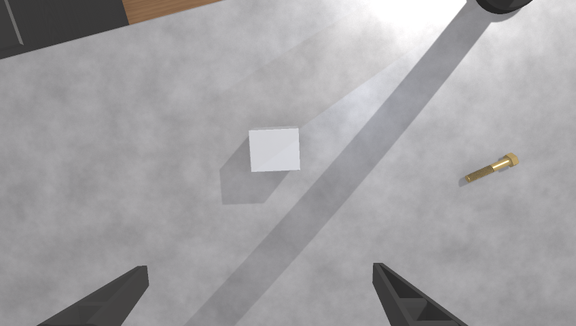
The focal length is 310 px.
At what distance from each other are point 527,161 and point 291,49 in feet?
1.305

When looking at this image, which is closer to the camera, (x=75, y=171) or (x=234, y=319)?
(x=75, y=171)

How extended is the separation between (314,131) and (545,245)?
414 millimetres

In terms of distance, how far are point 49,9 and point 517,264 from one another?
3.763 feet

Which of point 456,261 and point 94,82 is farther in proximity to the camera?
point 456,261

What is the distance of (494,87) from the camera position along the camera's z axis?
1.512 feet

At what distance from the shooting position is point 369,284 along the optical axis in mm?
514

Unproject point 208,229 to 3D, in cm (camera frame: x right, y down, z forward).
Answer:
(-12.7, 10.6, 50.1)

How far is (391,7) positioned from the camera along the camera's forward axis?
0.445m

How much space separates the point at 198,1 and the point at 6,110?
35.29 inches

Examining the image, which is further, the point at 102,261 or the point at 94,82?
the point at 102,261

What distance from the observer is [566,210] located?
490mm

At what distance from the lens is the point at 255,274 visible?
1.682 ft

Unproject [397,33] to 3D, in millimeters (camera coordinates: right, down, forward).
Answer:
(158, -187, 450)

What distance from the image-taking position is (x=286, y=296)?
51.8 cm

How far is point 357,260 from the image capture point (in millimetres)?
507

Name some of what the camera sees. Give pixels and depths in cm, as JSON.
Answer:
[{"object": "bolt", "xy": [494, 167], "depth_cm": 46.5}, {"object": "block", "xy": [274, 149], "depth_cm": 39.5}]

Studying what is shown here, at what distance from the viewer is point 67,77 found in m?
0.465
